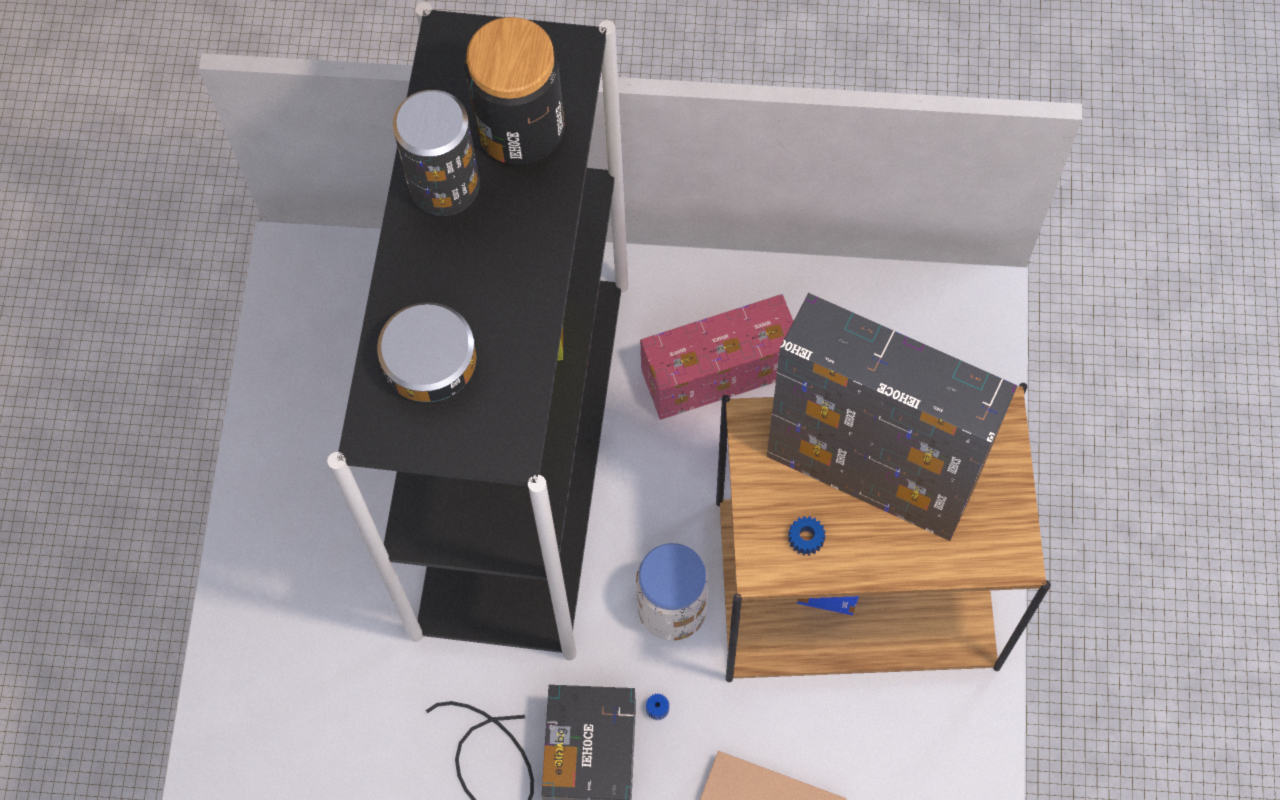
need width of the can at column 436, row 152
6 centimetres.
